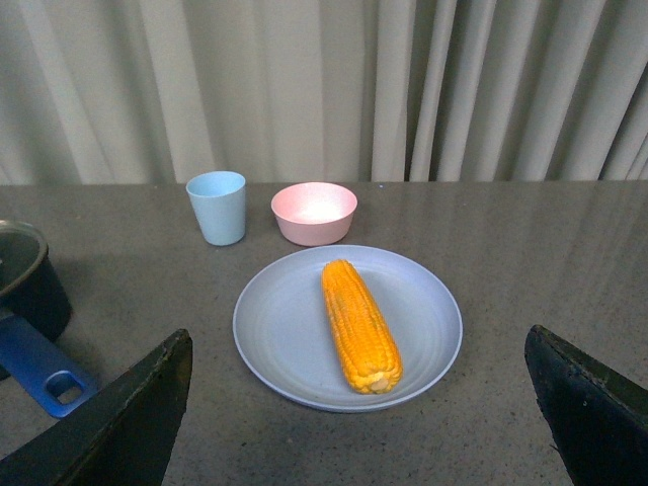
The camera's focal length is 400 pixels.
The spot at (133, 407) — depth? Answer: 2.9 inches.
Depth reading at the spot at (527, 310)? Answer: 17.2 inches.
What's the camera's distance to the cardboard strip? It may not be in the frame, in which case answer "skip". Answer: skip
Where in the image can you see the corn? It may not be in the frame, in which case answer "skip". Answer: (358, 323)
